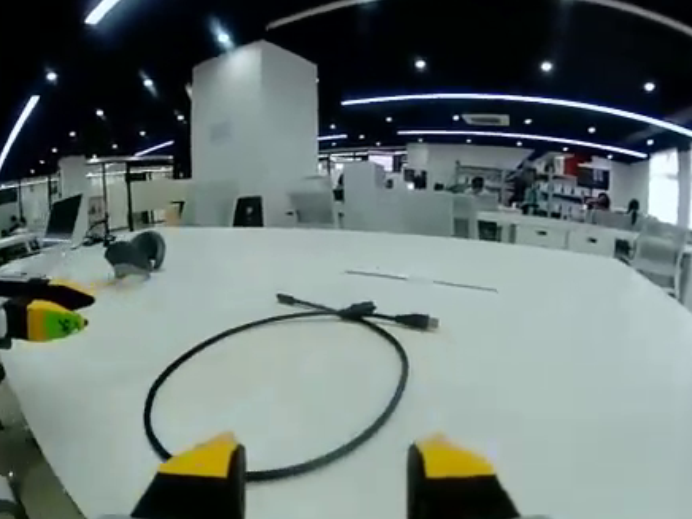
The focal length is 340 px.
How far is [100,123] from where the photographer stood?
4.153m

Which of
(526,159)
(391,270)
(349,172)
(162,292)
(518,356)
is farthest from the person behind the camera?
(526,159)

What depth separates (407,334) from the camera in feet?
1.238

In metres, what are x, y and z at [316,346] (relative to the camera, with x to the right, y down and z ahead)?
(-0.031, 0.092, 0.343)

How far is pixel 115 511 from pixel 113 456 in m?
0.052

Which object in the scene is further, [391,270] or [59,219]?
[59,219]

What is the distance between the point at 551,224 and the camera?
2.245 m

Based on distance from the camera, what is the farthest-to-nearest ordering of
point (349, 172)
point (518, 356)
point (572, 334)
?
point (349, 172)
point (572, 334)
point (518, 356)

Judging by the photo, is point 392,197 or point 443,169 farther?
point 443,169

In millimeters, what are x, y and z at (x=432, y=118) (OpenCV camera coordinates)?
(1615, -2611, 5640)

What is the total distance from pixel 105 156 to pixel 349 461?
285.99 inches

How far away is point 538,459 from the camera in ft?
0.543

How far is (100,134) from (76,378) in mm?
6538

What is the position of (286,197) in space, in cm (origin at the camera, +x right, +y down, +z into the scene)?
(-59.3, -62.8, 329.4)

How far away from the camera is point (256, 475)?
0.525 ft

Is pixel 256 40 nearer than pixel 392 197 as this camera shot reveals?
No

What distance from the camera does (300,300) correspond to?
1.528 ft

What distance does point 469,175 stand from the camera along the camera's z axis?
5858mm

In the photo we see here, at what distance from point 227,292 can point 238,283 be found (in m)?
0.052

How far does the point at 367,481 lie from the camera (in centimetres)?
16.4

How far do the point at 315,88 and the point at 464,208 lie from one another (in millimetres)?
2878

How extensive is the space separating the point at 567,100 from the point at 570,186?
1.477m

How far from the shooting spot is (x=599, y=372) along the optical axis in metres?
0.259
